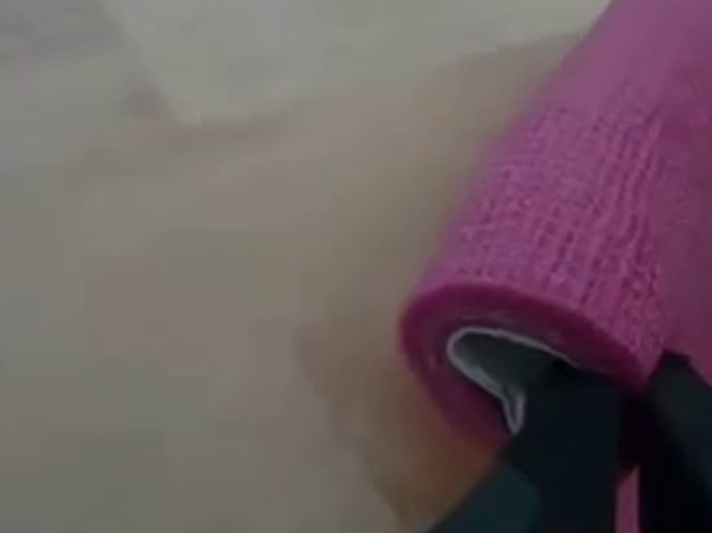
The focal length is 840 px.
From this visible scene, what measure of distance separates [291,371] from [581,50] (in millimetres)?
71

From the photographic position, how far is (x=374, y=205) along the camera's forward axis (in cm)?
15.8

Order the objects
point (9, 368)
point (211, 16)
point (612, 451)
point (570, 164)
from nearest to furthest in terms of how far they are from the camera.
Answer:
point (612, 451) → point (570, 164) → point (9, 368) → point (211, 16)

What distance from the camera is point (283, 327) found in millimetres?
142

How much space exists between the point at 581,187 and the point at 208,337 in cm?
6.5

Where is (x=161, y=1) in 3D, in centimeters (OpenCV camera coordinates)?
(-3.8, -5.4, 18.1)

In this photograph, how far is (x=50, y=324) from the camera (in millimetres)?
137

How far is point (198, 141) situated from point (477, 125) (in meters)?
0.055

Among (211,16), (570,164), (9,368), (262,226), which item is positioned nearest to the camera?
(570,164)

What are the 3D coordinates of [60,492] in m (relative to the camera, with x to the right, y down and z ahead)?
(-0.038, 0.030, 0.123)

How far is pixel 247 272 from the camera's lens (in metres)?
0.147

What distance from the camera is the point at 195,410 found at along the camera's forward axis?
132 millimetres

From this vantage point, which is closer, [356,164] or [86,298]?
[86,298]

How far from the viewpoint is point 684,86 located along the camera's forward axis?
126 mm

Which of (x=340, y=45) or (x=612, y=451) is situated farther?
(x=340, y=45)

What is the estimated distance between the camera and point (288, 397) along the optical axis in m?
0.135

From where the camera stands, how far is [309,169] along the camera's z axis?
16.1cm

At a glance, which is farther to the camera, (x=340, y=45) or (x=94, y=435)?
(x=340, y=45)

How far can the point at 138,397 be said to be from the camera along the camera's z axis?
13.2 centimetres

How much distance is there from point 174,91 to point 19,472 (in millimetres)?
75

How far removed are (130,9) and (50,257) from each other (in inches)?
2.38

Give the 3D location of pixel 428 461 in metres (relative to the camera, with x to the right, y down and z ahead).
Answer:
(0.012, 0.030, 0.131)

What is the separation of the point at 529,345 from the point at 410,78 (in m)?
0.095
